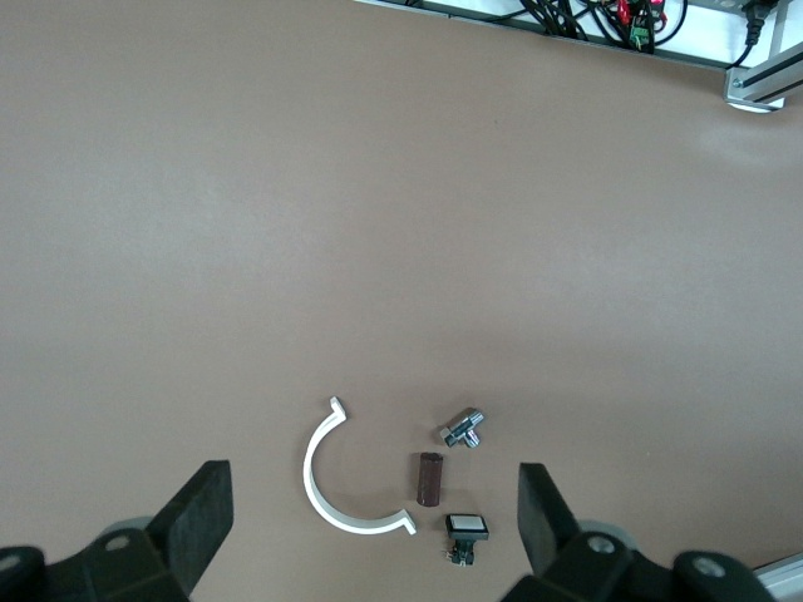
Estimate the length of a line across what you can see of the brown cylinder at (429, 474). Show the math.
Actual size ≈ 6.6 cm
Opposite edges: (427, 506), (431, 453)
Apparent size = sqrt((431 - 427)^2 + (506 - 453)^2) = 53 px
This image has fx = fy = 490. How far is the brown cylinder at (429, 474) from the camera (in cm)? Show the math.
Distance = focal length * actual size / apparent size = 490 * 6.6 / 53 = 61.0 cm
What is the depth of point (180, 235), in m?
0.585
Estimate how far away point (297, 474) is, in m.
0.616
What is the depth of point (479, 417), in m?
0.616
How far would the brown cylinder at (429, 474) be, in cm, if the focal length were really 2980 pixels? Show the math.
Distance = focal length * actual size / apparent size = 2980 * 6.6 / 53 = 371.1 cm
